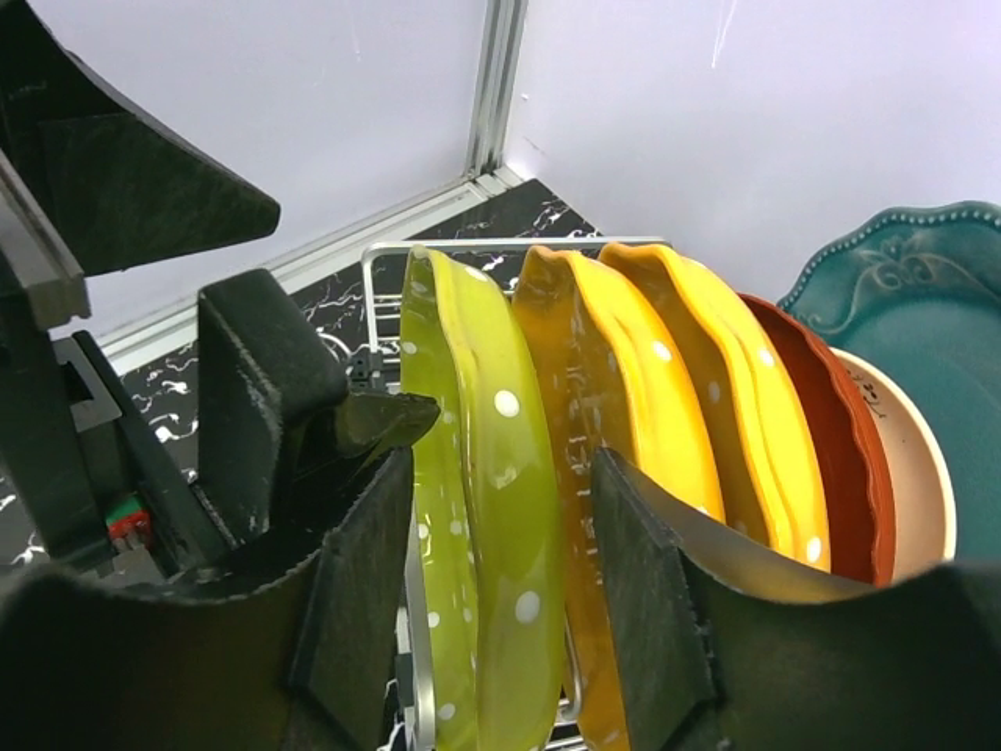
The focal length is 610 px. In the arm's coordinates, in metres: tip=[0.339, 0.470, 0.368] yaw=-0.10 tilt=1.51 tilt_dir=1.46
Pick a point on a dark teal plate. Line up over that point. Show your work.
Dark teal plate: pixel (901, 293)
Spot straight below the gripper: (499, 462)
Error right in the picture ≈ 0.186 m
Error up in the picture ≈ 0.119 m
Picture right, in the arm's axes = (cos(yaw), sin(yaw)) = (cos(-0.10), sin(-0.10)) = (0.995, -0.100)
Picture up, in the arm's axes = (-sin(yaw), cos(yaw)) = (0.100, 0.995)
Move = error right × picture right + error up × picture up = 0.186 × (0.995, -0.100) + 0.119 × (0.100, 0.995) = (0.197, 0.100) m
Goal = tip + move = (0.339, 0.470) + (0.197, 0.100) = (0.536, 0.570) m
Distance to move = √(0.197² + 0.100²) = 0.221 m
Already lined up (within 0.02 m)? 0.221 ≥ 0.02, so no
